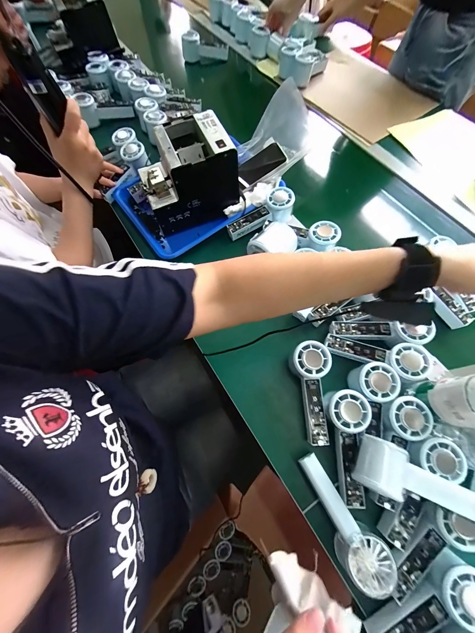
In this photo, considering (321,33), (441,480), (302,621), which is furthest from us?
(321,33)

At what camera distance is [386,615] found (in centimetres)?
29.4

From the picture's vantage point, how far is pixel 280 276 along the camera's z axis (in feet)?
0.84

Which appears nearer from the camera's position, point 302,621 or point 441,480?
point 302,621

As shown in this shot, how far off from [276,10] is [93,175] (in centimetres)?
77.2

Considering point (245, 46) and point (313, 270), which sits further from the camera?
point (245, 46)

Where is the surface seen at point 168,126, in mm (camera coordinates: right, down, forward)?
(-131, -362, 457)

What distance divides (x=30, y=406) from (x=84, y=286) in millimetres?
97

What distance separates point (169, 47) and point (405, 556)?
201.8 centimetres

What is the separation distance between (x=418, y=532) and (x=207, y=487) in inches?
14.09

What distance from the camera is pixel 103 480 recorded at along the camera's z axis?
8.50 inches

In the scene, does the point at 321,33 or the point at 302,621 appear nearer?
the point at 302,621

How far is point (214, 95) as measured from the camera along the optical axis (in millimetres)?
935

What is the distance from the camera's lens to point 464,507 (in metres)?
0.28

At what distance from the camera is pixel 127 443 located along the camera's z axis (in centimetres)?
25.6

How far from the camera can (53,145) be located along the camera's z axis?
0.44 m

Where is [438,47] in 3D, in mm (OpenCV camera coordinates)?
(538, -721, 643)

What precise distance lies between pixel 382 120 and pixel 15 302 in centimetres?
106.7

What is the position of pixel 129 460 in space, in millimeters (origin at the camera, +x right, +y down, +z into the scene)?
(-111, 148, 248)

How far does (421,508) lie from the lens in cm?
31.7

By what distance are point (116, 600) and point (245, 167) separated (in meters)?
0.73

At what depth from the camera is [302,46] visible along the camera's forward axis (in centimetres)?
72.8

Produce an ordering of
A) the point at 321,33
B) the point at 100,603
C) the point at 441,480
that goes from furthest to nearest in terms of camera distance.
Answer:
the point at 321,33, the point at 441,480, the point at 100,603
